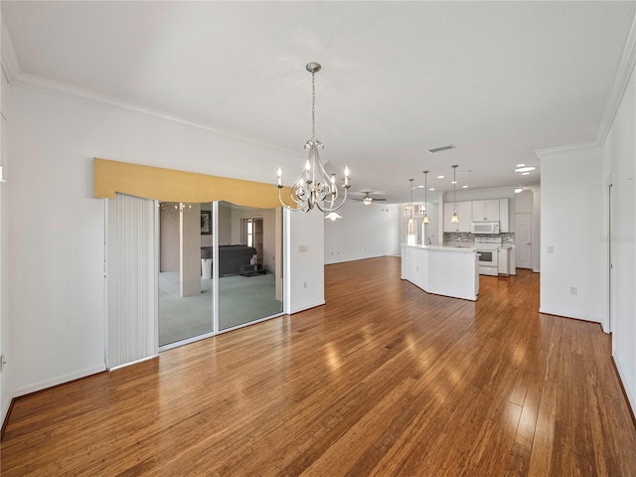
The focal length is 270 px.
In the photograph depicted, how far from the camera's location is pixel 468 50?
6.76 feet

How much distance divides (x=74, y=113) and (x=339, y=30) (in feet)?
8.92

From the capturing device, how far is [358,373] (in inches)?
110

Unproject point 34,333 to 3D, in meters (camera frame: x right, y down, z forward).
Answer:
(-2.61, 0.87, 2.48)

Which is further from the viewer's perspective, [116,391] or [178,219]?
[178,219]

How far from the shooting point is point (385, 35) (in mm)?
1903

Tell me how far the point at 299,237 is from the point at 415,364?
2713mm

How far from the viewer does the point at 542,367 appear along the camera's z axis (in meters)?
2.89

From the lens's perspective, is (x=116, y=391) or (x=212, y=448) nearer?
(x=212, y=448)

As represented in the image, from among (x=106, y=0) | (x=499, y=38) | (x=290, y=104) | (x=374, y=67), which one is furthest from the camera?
(x=290, y=104)

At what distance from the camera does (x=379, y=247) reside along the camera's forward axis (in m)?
13.8

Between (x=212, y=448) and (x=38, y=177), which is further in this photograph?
(x=38, y=177)

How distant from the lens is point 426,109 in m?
3.09

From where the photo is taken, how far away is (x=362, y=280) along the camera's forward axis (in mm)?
7836

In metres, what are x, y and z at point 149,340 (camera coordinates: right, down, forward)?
(-1.96, 1.19, 3.14)

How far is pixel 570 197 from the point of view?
4.38 meters

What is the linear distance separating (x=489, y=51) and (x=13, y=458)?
4406mm

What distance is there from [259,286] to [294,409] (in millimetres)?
2639

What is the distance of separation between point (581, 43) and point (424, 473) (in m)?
3.16

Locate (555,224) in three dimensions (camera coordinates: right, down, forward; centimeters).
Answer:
(397, -24, 452)

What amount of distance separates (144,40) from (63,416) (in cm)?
301

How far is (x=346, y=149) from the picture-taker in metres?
4.60

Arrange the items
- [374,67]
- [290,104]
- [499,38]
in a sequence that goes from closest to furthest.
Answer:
[499,38] → [374,67] → [290,104]
